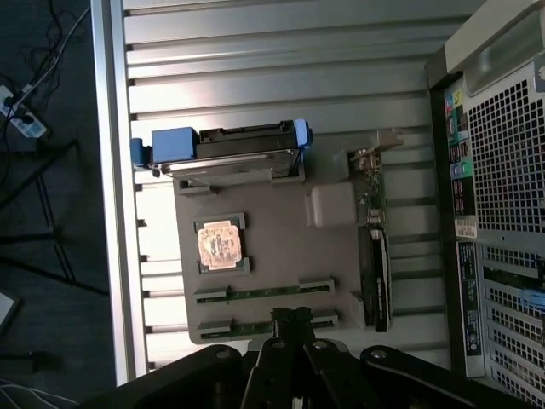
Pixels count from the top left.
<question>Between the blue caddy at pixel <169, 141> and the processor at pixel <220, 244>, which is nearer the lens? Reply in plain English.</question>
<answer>That would be the blue caddy.</answer>
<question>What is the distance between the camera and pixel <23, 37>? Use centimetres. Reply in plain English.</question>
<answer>Pixel <23, 37> sits about 123.2 cm away.</answer>
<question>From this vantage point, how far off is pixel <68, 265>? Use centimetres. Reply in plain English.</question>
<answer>About 113.0 cm.</answer>
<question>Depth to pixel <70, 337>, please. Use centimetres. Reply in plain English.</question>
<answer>It's 121.1 cm away.</answer>
